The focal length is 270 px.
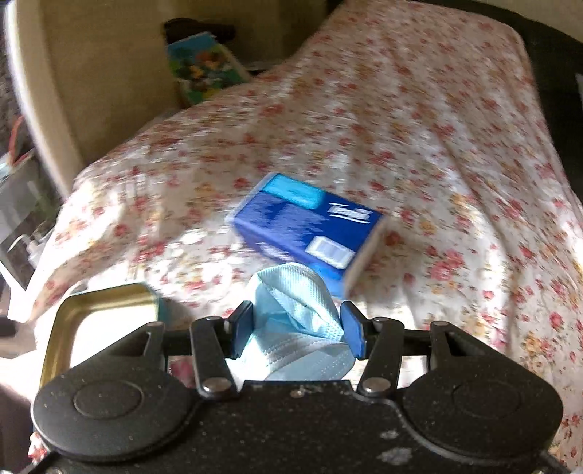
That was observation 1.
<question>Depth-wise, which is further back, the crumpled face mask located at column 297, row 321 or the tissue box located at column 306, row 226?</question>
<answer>The tissue box</answer>
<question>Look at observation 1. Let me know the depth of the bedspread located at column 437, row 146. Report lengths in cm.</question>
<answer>44 cm</answer>
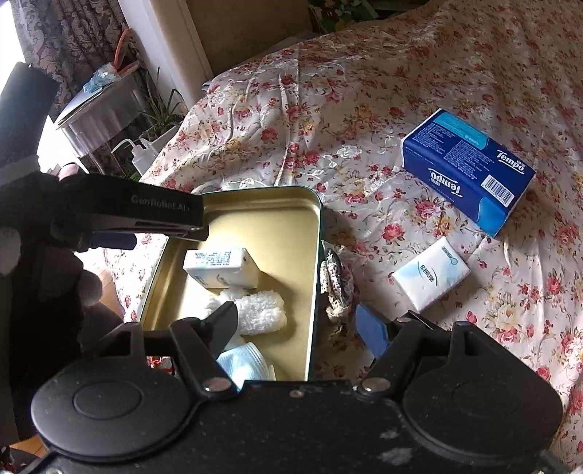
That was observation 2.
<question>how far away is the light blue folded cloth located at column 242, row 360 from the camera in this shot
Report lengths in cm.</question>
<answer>23 cm</answer>
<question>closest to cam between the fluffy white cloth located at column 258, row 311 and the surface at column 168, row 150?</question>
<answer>The fluffy white cloth located at column 258, row 311</answer>
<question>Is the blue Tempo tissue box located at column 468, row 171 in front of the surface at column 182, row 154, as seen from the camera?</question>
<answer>Yes</answer>
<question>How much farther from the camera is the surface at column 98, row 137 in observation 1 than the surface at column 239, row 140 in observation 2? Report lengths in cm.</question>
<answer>7 cm</answer>
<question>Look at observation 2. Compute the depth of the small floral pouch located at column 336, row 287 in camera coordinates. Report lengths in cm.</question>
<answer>25 cm</answer>
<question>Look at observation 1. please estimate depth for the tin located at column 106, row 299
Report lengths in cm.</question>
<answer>31 cm</answer>
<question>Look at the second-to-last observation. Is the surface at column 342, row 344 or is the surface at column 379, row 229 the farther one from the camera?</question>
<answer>The surface at column 379, row 229</answer>
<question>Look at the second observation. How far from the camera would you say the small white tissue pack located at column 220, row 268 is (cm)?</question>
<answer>27 cm</answer>
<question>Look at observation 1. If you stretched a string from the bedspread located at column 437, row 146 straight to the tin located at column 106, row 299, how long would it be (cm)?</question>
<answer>61 cm</answer>
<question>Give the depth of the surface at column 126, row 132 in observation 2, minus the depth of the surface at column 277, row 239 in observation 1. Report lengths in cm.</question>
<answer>46 cm</answer>
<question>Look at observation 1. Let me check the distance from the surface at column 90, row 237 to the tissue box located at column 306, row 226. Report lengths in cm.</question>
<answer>36 cm</answer>
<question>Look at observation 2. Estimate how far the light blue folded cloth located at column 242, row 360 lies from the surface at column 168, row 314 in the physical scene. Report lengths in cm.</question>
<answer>13 cm</answer>
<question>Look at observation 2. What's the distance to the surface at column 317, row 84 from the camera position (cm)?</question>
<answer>37 cm</answer>
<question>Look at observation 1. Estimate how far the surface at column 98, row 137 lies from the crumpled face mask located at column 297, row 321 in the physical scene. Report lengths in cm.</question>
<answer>62 cm</answer>
